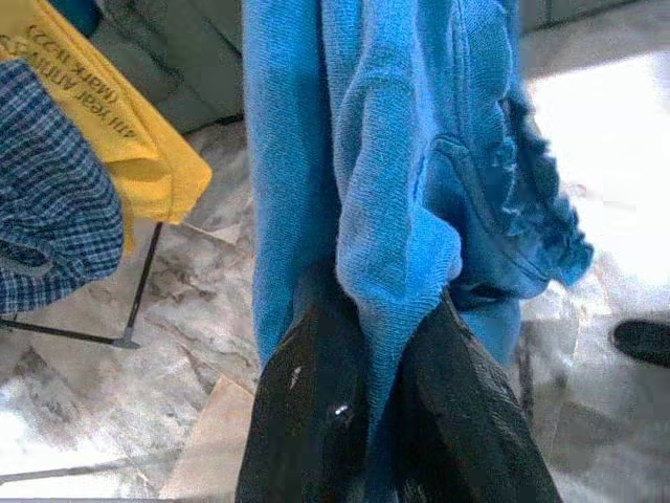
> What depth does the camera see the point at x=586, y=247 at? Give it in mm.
The point at x=586, y=247 sits about 179 millimetres away.
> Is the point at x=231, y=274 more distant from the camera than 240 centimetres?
No.
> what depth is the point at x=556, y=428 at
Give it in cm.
Roughly 66.6 centimetres from the viewpoint.
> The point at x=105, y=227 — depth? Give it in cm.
73.0 centimetres or so.
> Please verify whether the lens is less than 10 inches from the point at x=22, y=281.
No.
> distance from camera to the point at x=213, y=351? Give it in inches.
40.1 inches, roughly.
